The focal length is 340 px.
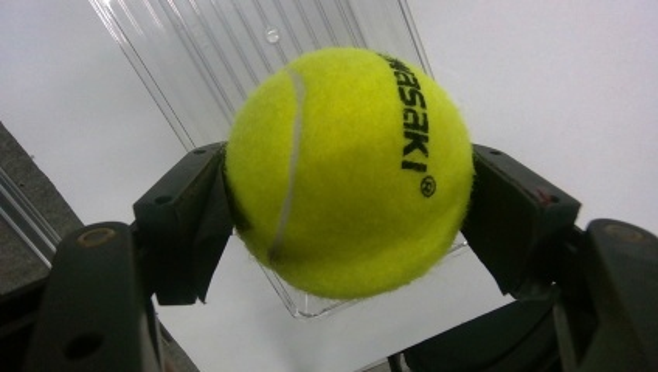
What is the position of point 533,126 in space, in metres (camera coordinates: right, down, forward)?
(0.134, -0.040, 0.220)

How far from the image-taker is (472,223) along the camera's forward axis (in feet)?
0.261

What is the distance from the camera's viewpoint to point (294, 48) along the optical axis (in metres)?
0.190

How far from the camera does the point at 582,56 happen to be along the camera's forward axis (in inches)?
8.23

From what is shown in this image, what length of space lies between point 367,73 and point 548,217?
4.1 cm

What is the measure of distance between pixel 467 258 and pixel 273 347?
15.9 centimetres

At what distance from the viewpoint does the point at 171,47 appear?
0.603ft

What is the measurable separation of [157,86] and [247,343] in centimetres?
18.6

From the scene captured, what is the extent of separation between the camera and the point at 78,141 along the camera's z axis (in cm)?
19.6

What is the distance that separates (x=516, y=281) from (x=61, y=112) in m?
0.235

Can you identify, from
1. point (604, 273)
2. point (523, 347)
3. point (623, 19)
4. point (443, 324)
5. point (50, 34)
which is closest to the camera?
point (604, 273)

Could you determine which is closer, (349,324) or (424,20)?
(424,20)

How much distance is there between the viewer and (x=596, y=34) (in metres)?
0.206

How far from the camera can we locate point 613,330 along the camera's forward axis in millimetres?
43

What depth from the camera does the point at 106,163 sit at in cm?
20.1

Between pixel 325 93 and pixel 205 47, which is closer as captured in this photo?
pixel 325 93

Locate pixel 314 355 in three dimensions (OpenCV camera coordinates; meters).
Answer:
(-0.012, 0.131, 0.259)
